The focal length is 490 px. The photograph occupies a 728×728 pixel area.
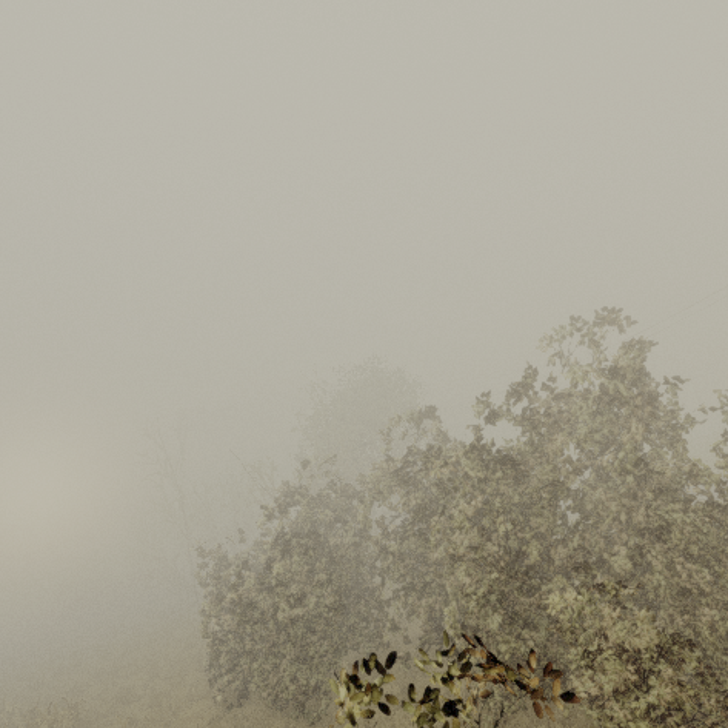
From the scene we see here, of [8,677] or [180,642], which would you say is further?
[8,677]

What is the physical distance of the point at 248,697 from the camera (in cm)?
1401

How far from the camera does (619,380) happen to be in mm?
9564

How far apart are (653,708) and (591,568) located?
7.39 ft

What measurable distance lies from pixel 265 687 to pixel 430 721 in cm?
1190

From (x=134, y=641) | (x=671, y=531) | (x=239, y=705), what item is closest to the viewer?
(x=671, y=531)

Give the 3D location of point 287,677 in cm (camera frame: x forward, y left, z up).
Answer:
(1179, 189, -786)

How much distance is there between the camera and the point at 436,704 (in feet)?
7.08

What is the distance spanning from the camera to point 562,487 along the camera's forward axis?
29.4ft

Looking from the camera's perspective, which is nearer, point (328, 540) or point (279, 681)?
point (279, 681)

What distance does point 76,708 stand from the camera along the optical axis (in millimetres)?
16095

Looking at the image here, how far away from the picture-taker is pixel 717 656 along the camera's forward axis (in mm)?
7211

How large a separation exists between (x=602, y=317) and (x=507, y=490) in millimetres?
4822

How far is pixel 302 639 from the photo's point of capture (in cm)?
1193

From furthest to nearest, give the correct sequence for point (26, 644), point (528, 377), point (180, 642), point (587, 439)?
point (26, 644) > point (180, 642) > point (528, 377) > point (587, 439)

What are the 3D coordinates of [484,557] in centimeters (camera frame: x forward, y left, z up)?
(822, -207, -338)

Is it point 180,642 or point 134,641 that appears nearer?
point 180,642

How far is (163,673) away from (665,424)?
2182cm
